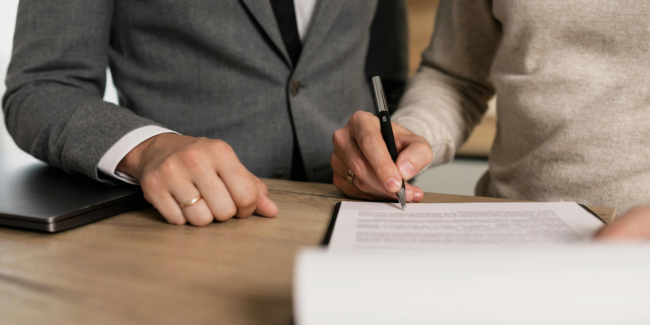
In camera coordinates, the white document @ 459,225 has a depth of 342 millimeters.
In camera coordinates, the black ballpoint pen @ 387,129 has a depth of 441 millimeters.
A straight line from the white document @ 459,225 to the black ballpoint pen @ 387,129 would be 135 millimeters long.
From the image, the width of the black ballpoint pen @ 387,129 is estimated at 11 millimeters.
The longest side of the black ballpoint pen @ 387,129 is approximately 138 millimeters.
